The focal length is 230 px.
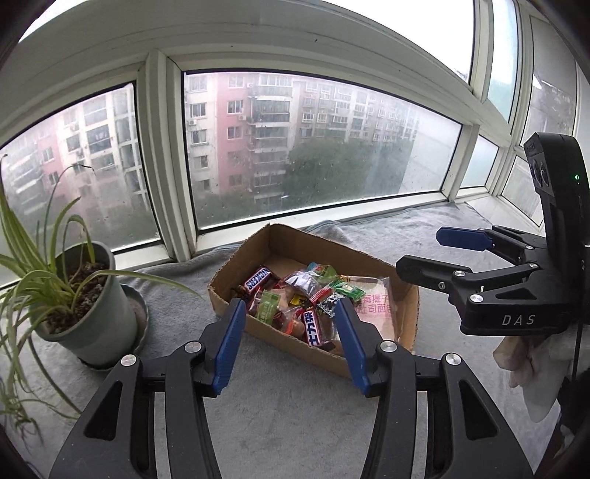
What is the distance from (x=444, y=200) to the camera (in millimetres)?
696

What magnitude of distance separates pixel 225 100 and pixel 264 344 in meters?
0.35

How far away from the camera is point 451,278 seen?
4.15 inches

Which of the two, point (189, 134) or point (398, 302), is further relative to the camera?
point (398, 302)

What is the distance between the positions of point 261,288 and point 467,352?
0.36 meters

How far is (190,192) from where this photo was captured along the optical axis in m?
0.35

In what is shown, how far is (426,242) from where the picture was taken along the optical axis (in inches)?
19.24

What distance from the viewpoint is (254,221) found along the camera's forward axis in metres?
0.45

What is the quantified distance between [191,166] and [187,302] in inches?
8.36

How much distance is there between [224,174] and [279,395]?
0.34 m

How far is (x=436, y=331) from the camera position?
0.983 ft

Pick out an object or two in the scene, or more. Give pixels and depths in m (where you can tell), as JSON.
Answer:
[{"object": "open cardboard box", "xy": [408, 313], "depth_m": 0.281}, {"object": "bagged bread loaf", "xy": [376, 302], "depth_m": 0.282}, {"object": "potted spider plant", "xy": [85, 299]}]

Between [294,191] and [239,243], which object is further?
[294,191]

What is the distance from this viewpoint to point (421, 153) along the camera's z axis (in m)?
0.55

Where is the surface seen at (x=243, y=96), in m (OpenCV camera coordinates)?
(-0.073, -0.227, 0.288)

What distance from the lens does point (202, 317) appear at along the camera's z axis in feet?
0.97

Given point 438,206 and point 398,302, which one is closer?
point 398,302

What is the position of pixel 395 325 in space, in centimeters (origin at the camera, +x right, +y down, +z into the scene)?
(13.8, 10.7, 26.3)
